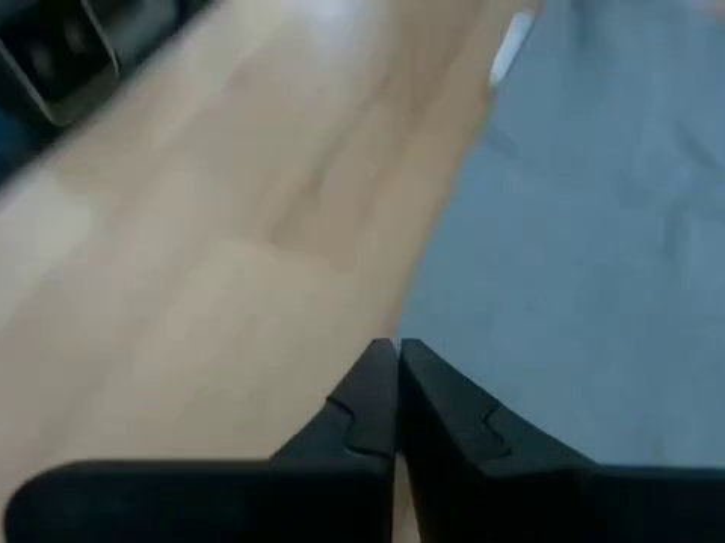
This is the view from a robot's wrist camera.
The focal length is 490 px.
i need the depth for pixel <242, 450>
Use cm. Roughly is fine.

Roughly 13 cm

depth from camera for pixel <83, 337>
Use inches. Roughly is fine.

Roughly 6 in

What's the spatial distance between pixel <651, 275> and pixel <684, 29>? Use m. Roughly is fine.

Roughly 0.14 m

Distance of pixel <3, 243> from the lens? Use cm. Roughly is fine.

Roughly 17 cm

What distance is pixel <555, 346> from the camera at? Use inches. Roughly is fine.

Roughly 5 in

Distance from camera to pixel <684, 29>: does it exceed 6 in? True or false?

True

